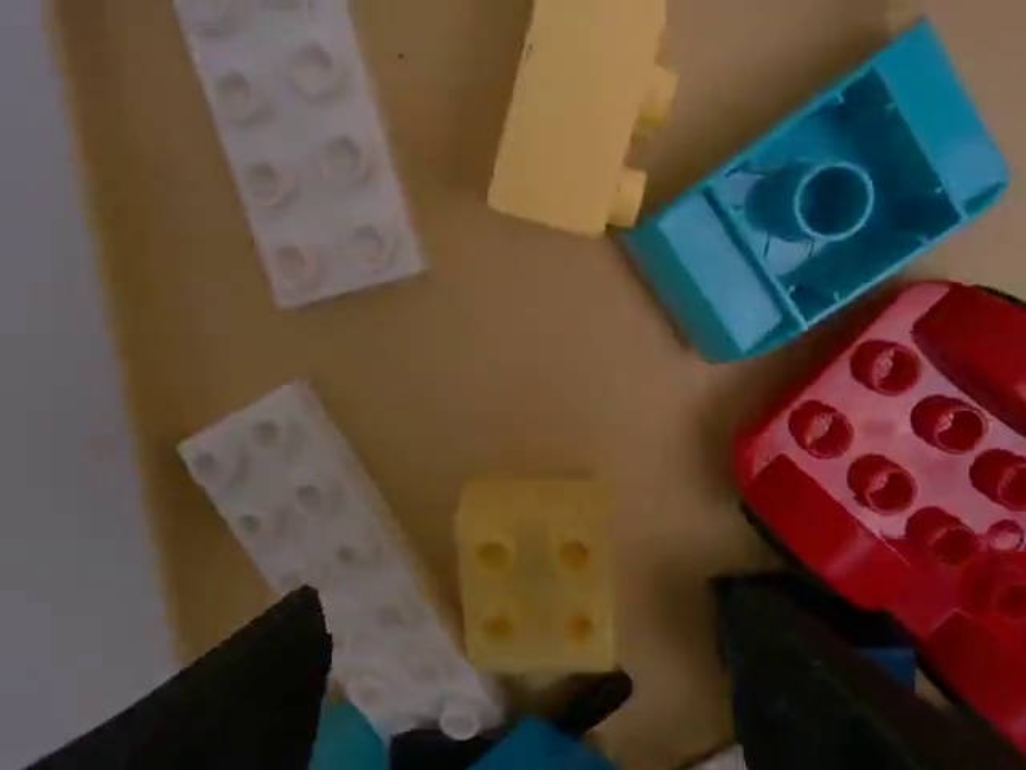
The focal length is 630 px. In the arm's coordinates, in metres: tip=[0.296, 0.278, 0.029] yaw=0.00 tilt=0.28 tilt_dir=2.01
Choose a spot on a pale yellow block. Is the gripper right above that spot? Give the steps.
Pale yellow block: at (593, 87)
Spot straight below the gripper: (550, 525)
Error right in the image ~ 0.008 m
Error up in the image ~ 0.079 m
Image right, in the arm's axes = (cos(yaw), sin(yaw)) = (cos(0.00), sin(0.00)) = (1.000, 0.000)
Image up, in the arm's axes = (-sin(yaw), cos(yaw)) = (0.000, 1.000)
Move = error right * image right + error up * image up = 0.008 * (1.000, 0.000) + 0.079 * (0.000, 1.000) = (0.008, 0.079) m
Target = tip + move = (0.296, 0.278) + (0.008, 0.079) = (0.304, 0.357) m
Distance to move = sqrt(0.008**2 + 0.079**2) = 0.079 m
Lined up (within 0.02 m)? 0.079 >= 0.02, so no
